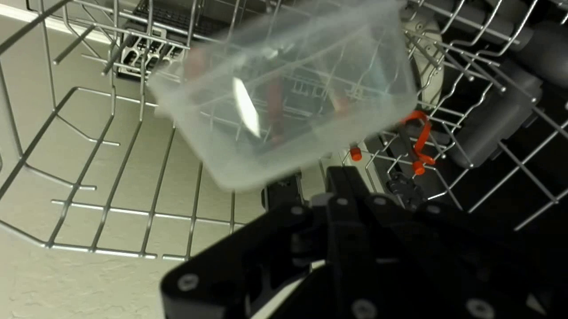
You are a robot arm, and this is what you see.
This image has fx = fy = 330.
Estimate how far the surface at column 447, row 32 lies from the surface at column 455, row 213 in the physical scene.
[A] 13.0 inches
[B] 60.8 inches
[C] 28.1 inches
A
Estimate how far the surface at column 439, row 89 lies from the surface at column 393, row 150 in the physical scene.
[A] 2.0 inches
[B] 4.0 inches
B
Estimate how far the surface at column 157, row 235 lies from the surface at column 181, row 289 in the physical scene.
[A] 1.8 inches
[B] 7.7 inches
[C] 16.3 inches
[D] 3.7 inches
C
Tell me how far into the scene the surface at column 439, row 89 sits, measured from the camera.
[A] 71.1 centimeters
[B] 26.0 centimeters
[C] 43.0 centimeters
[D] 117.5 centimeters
C
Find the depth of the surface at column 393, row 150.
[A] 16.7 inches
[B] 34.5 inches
A
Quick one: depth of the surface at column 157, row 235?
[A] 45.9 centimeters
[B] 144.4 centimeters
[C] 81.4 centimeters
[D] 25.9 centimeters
A
